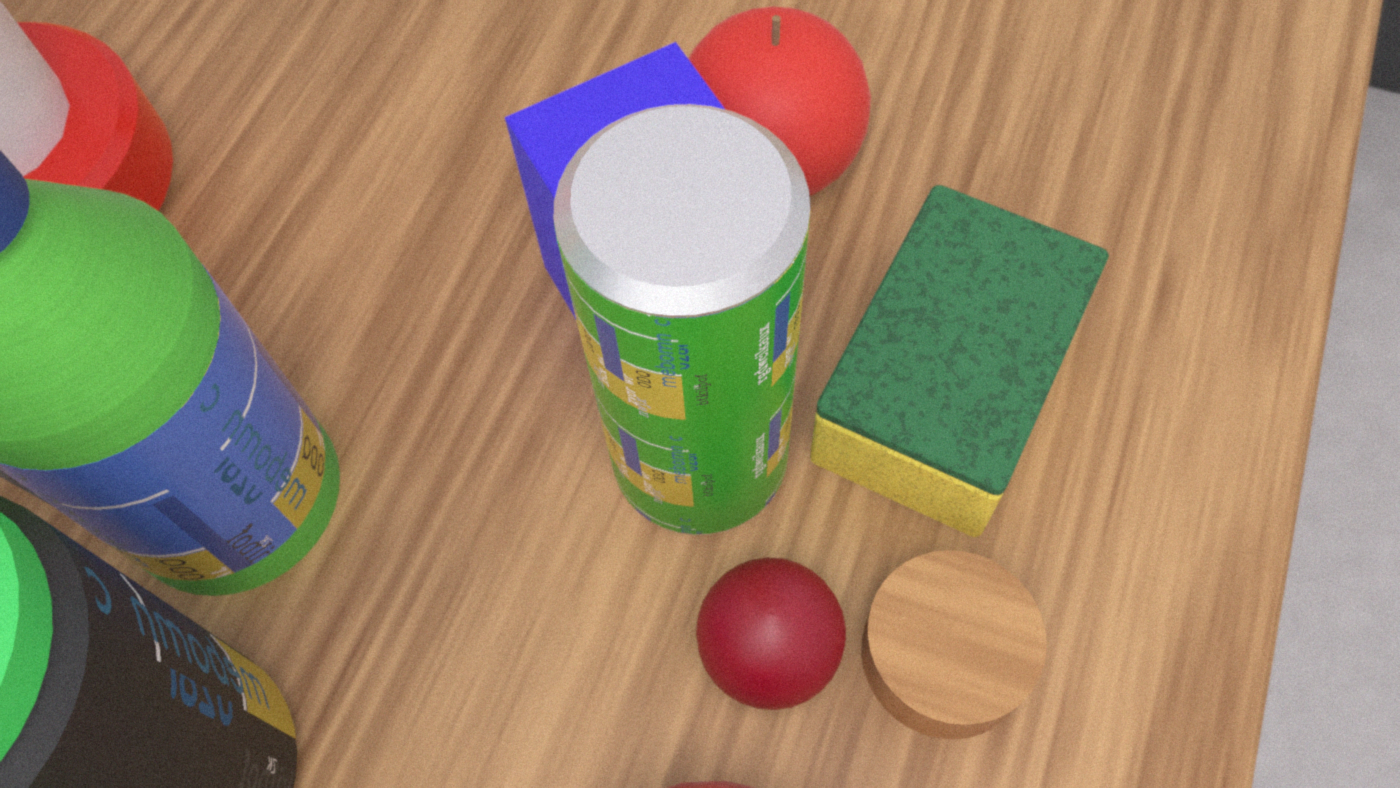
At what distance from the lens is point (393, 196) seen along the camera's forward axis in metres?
0.408

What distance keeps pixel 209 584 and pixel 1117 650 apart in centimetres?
25.6

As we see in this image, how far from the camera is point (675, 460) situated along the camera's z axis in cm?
29.7

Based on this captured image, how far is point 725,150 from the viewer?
0.804 feet

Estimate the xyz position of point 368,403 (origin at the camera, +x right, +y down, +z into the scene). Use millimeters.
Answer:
(-104, 3, 372)

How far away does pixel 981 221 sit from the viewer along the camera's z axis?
34.9cm

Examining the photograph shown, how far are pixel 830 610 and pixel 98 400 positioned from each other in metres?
0.178

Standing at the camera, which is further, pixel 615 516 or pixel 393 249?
pixel 393 249

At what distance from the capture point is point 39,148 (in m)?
0.372

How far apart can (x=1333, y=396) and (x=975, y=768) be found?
115.4 centimetres

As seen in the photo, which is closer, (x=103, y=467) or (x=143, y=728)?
(x=143, y=728)

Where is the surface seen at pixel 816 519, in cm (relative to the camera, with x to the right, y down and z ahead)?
(3.4, 3.7, 35.0)

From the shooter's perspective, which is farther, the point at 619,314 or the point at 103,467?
the point at 103,467

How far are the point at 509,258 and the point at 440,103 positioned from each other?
2.88 inches

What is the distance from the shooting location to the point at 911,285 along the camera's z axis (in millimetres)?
340

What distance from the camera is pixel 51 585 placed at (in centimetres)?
21.7

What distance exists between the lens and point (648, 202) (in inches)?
9.44
